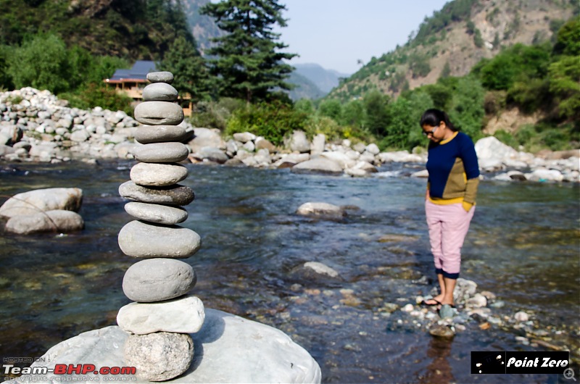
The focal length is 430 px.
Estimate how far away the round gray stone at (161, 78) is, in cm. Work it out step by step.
Opposite edges: (146, 76), (173, 77)
Actual span ≈ 19.9 cm
Span in pixels = √((173 - 146)² + (77 - 76)²) = 27 px
Distance from the camera = focal length × actual span / span in pixels = 430 × 19.9 / 27 = 316.9 cm
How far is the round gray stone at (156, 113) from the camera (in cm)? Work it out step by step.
Opposite edges: (134, 113), (183, 113)
Actual span ≈ 35.6 cm
Span in pixels = 183 - 134 = 49 px
Distance from the camera = focal length × actual span / span in pixels = 430 × 35.6 / 49 = 312.4 cm
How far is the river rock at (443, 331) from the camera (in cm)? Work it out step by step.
Opposite edges: (428, 329), (455, 332)
Actual span ≈ 28.5 cm
Span in pixels = √((455 - 428)² + (332 - 329)²) = 27 px
Distance from the camera = focal length × actual span / span in pixels = 430 × 28.5 / 27 = 453.9 cm
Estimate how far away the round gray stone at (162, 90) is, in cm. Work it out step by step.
Opposite edges: (142, 93), (177, 92)
Actual span ≈ 25.8 cm
Span in pixels = √((177 - 142)² + (93 - 92)²) = 35 px
Distance from the camera = focal length × actual span / span in pixels = 430 × 25.8 / 35 = 317.0 cm
